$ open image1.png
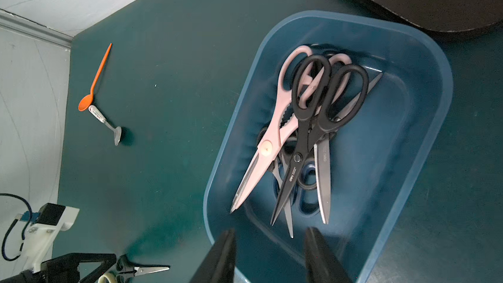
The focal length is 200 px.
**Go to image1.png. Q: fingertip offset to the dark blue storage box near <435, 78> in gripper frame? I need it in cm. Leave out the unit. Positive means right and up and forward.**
+12.7, +5.4, +8.6

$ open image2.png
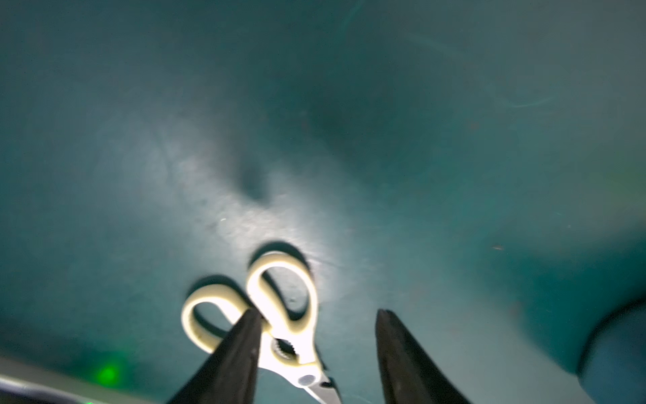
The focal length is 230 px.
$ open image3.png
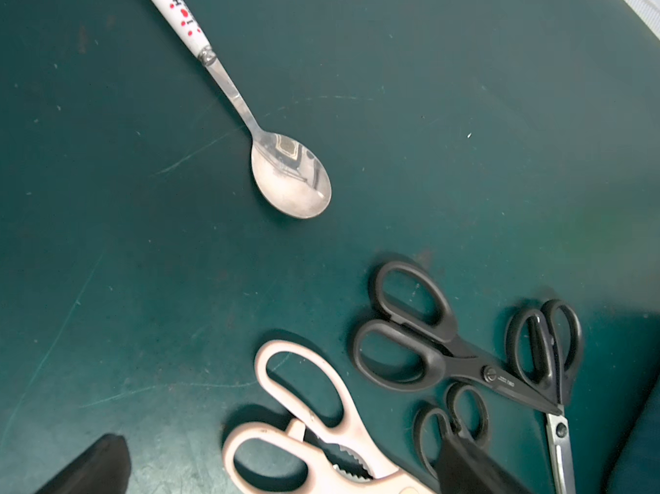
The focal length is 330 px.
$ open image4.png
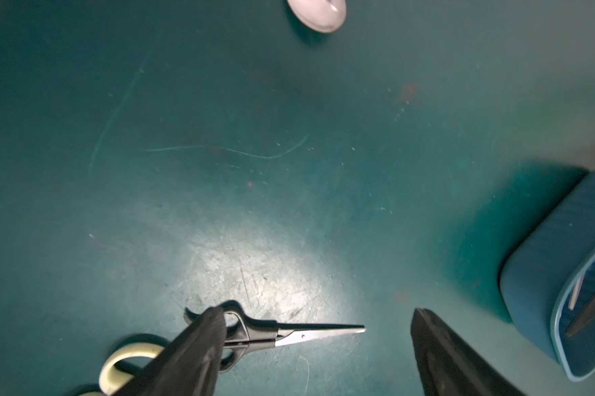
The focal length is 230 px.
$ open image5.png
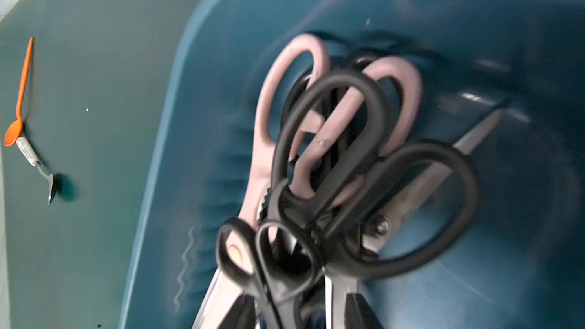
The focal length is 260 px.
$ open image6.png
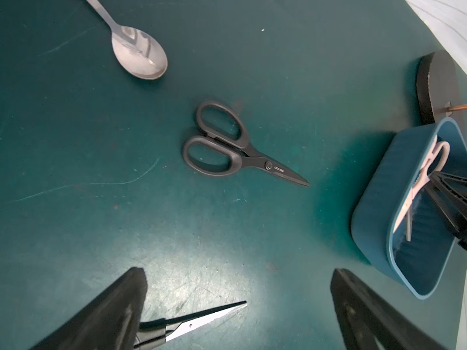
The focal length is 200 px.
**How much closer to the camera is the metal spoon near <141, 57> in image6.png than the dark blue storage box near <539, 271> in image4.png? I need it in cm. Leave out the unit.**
8.1

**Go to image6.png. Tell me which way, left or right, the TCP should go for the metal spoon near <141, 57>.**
left

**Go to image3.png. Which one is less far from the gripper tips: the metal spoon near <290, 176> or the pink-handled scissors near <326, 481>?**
pink-handled scissors

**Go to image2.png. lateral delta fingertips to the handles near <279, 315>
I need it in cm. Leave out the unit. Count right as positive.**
-2.6

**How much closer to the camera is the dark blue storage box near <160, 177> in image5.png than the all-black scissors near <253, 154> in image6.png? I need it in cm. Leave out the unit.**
9.5

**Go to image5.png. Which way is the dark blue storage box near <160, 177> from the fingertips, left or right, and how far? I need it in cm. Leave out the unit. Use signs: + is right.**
-6.3

